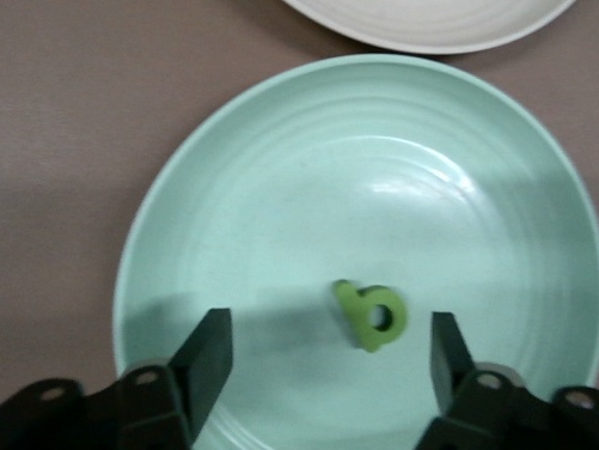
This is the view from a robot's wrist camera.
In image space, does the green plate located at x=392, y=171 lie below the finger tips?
No.
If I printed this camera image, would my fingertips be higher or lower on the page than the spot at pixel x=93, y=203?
The fingertips are lower in the camera image.
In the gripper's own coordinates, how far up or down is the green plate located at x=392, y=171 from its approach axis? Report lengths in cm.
It's 5.6 cm up in the gripper's frame.
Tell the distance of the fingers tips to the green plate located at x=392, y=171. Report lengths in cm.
8.0 cm, roughly.
